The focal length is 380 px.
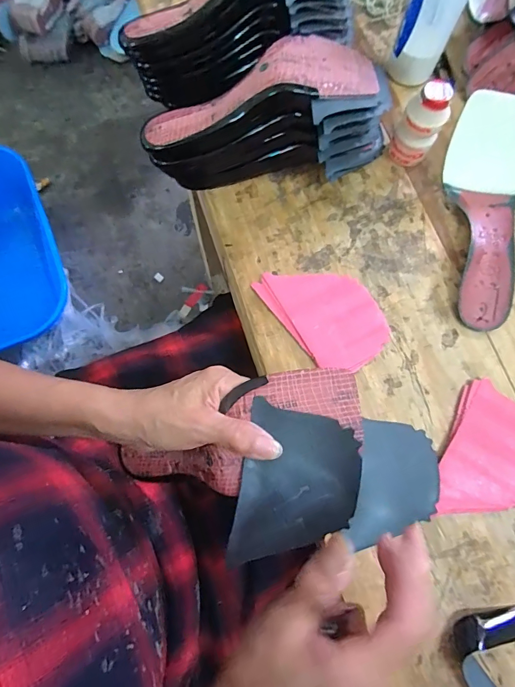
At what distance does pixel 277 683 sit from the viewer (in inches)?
8.10

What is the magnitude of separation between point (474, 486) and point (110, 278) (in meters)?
1.064

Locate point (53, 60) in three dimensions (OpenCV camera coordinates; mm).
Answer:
(-676, -939, 1274)

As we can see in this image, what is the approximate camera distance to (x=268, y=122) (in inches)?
14.78

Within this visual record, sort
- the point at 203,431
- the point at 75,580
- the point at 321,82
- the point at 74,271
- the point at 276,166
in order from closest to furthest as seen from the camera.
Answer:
the point at 75,580
the point at 203,431
the point at 321,82
the point at 276,166
the point at 74,271

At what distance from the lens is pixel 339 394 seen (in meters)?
0.293

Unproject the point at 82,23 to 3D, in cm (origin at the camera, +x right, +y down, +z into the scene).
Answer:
(-56.5, -103.3, 124.0)

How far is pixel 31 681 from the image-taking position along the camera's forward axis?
0.161 m

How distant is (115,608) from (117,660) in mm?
24

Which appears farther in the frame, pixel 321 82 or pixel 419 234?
pixel 419 234

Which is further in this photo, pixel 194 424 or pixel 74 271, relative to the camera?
pixel 74 271

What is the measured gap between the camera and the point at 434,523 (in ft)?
1.207

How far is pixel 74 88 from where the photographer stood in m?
1.300

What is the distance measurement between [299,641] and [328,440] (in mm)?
119

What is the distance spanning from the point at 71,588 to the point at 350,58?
0.489 m

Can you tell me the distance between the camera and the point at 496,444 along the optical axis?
0.377 metres

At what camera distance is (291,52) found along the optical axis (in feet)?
1.163

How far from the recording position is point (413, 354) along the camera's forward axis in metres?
0.408

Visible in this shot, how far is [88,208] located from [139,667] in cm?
125.2

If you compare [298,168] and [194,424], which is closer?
[194,424]

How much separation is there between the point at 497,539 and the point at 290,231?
37.5 cm

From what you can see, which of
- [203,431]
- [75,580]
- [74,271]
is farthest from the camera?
[74,271]

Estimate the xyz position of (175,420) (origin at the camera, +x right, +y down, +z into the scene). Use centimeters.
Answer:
(-5.8, 5.5, 27.5)
